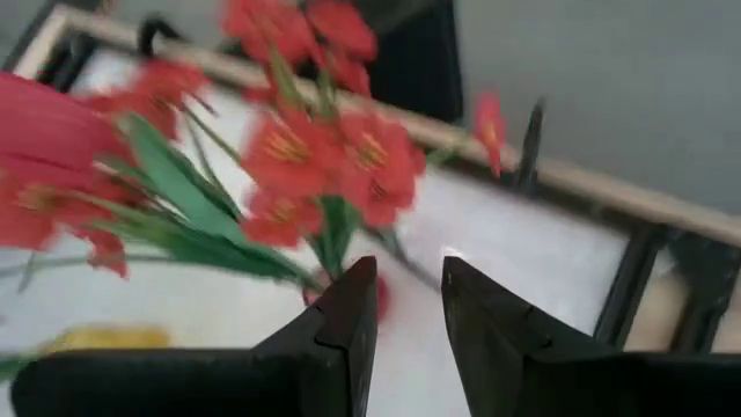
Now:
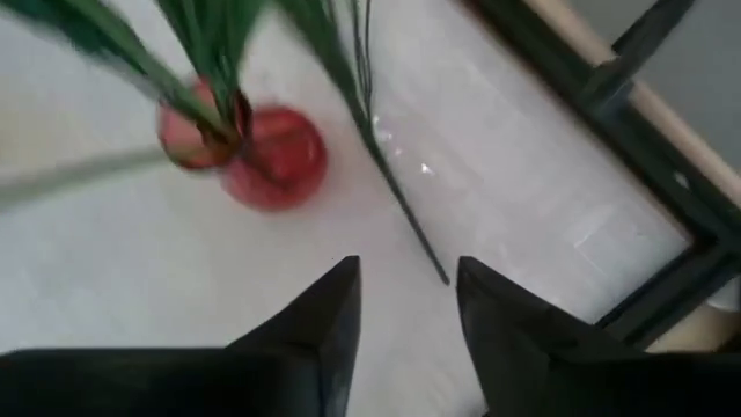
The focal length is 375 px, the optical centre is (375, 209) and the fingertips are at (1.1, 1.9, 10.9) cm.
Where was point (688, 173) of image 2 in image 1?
[599, 201]
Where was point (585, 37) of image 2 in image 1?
[507, 155]
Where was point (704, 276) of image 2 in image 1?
[643, 255]
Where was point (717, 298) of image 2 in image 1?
[657, 264]
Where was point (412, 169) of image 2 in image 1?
[437, 264]
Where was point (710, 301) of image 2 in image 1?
[655, 268]
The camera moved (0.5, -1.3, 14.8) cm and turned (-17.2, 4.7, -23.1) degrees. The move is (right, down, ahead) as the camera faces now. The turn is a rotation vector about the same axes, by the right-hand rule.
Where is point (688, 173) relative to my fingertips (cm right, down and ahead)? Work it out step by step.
Match in image 1: (599, 201)
Lens distortion: small
With the camera's turn undone = (599, 201) rotated by (17.2, -4.7, 23.1) degrees = (571, 173)
Shift in x = 571 - 688 = -117 px
Pixels from centre = 571 - 375 = 196 px
Depth = (focal length * move right - pixels from centre * move ahead) / shift = (375 * 0.5 - 196 * 14.8) / (-117) = (187.5 - 2900.8) / (-117) = -2713.3 / (-117) = 23.2 cm
Right of the camera: about 19.7 cm
Down from the camera: about -2.3 cm
From the fingertips = (right, down, depth) - fingertips = (19.7, -2.3, 23.2) - (1.1, 1.9, 10.9) = (18.6, -4.2, 12.3) cm
Between the fingers? no
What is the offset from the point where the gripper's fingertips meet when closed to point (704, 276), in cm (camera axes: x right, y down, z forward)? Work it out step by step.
Match in image 1: (643, 255)
Lens distortion: small
With the camera's turn undone = (643, 255) rotated by (17.2, -4.7, 23.1) degrees = (578, 234)
Shift in x = 578 - 704 = -126 px
Pixels from centre = 578 - 375 = 203 px
Depth = (focal length * move right - pixels from centre * move ahead) / shift = (375 * 0.5 - 203 * 14.8) / (-126) = (187.5 - 3004.4) / (-126) = -2816.9 / (-126) = 22.4 cm
Right of the camera: about 20.0 cm
Down from the camera: about 4.0 cm
From the fingertips = (right, down, depth) - fingertips = (20.0, 4.0, 22.4) - (1.1, 1.9, 10.9) = (18.9, 2.1, 11.5) cm
Between the fingers? no
